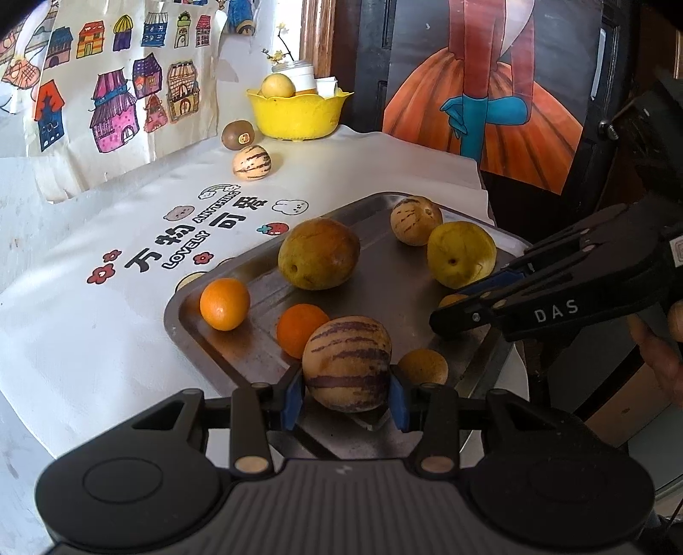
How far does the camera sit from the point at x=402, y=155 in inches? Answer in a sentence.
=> The camera sees the point at x=402, y=155 at a depth of 21.4 in.
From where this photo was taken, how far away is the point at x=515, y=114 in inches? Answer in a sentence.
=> The estimated depth of the point at x=515, y=114 from the camera is 27.2 in.
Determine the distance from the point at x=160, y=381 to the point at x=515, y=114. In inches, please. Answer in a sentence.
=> The distance from the point at x=160, y=381 to the point at x=515, y=114 is 38.5 in.
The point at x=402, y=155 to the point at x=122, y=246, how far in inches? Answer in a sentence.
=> Taking depth into account, the point at x=402, y=155 and the point at x=122, y=246 are 19.1 in apart.
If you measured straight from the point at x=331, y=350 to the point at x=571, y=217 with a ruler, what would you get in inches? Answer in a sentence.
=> The actual distance between the point at x=331, y=350 and the point at x=571, y=217 is close to 41.8 in.
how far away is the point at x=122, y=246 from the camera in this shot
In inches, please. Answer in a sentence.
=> The camera depth at the point at x=122, y=246 is 10.6 in.
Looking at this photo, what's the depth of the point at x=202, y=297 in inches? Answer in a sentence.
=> The point at x=202, y=297 lies at roughly 7.4 in from the camera.
